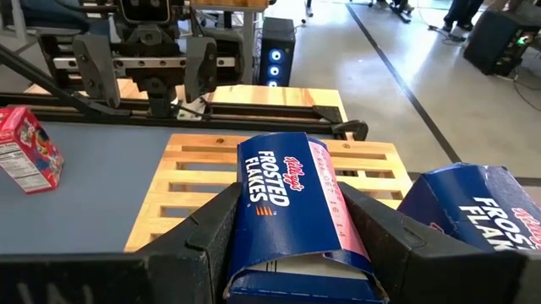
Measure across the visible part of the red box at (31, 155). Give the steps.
Actual span ≈ 12.5 cm
Edges: (31, 113), (31, 192)
Apparent span = 192 − 113 = 79 px
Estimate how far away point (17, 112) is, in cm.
39.2
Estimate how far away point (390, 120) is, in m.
2.140
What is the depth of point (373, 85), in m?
2.532
